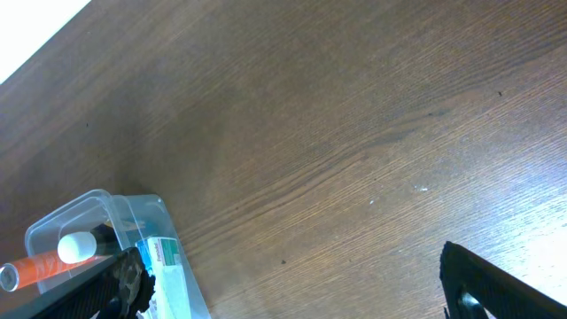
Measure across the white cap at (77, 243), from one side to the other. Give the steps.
Physical size ≈ 3.0 cm
Opposite edges: (77, 232), (77, 262)
Apparent size = 262 − 232 = 30 px
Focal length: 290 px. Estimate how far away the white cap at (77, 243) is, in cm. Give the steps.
Depth = focal length × physical size / apparent size = 290 × 3.0 / 30 = 29.0 cm
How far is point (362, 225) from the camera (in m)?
0.326
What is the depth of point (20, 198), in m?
0.473
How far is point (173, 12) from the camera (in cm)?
40.1
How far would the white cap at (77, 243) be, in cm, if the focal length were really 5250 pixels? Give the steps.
Depth = focal length × physical size / apparent size = 5250 × 3.0 / 30 = 525.0 cm
